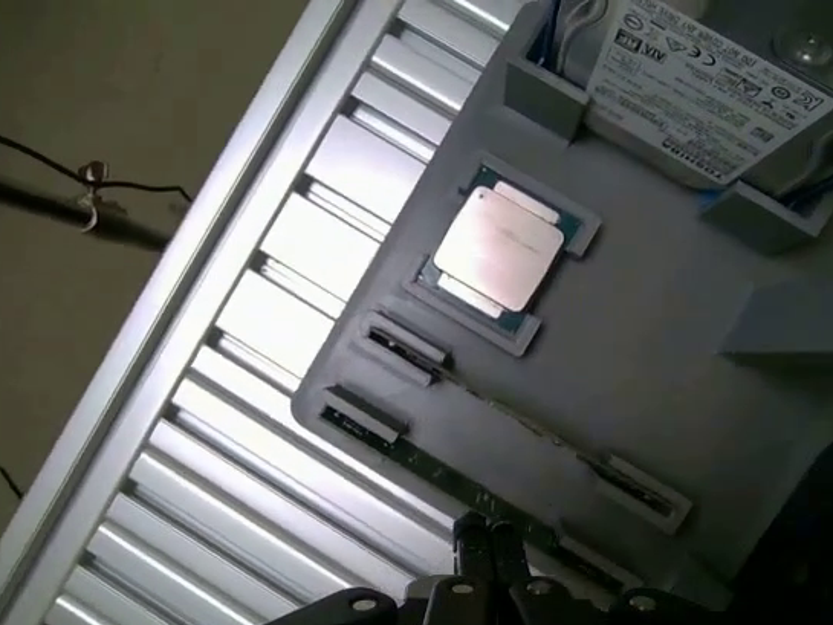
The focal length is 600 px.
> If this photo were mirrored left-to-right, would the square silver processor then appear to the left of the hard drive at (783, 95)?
no
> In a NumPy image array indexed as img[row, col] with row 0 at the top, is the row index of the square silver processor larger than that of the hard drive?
yes
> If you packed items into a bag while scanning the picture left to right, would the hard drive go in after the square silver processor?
yes
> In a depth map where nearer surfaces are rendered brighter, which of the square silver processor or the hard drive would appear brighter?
the hard drive
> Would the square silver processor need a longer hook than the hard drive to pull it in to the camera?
yes
